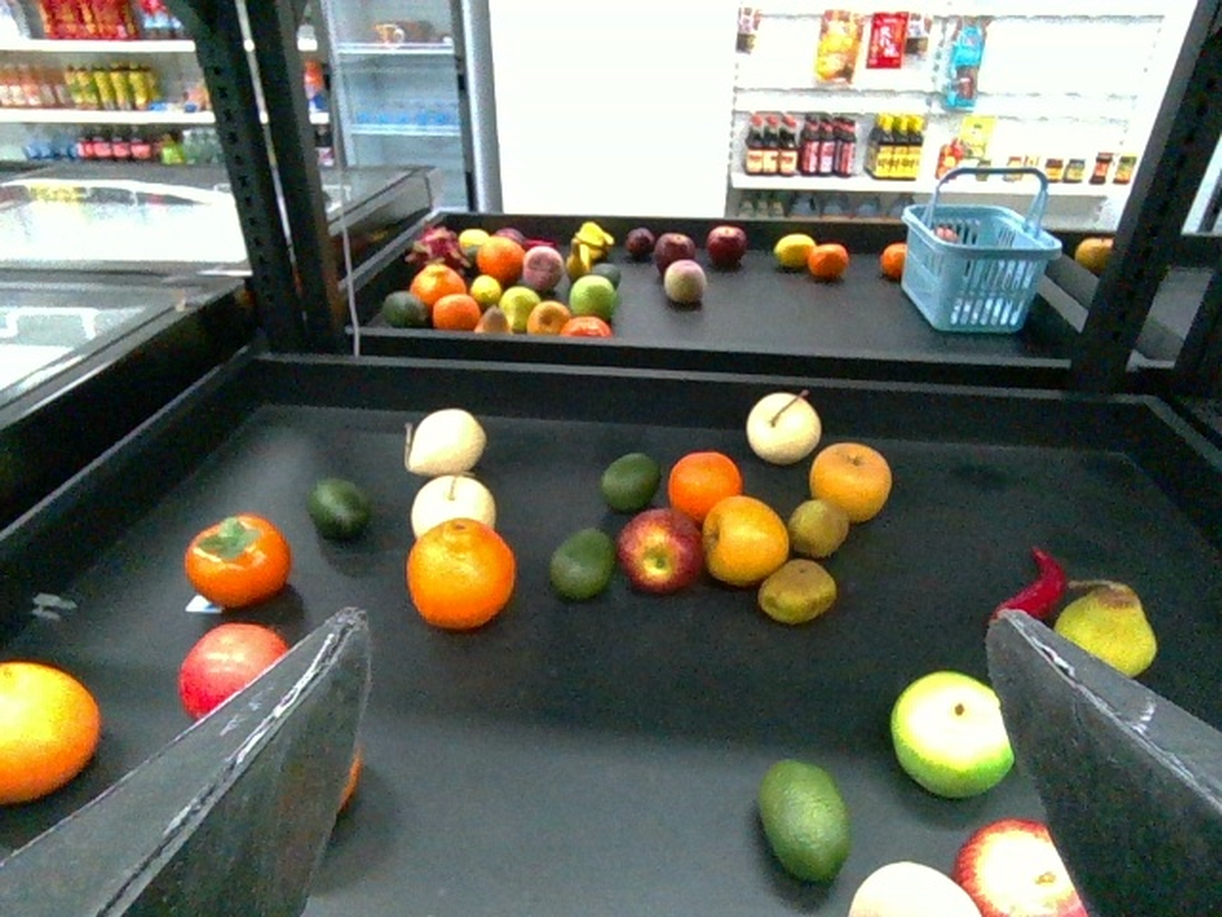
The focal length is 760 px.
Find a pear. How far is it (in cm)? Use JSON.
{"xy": [1106, 629], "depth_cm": 61.4}
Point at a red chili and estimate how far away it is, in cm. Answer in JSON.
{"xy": [1035, 585], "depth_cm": 71.8}
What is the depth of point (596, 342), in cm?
111.0
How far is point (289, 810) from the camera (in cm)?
7.9
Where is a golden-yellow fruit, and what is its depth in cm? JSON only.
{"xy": [745, 539], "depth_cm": 71.4}
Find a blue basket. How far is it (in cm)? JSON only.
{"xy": [976, 264], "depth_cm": 122.9}
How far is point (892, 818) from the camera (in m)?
0.53
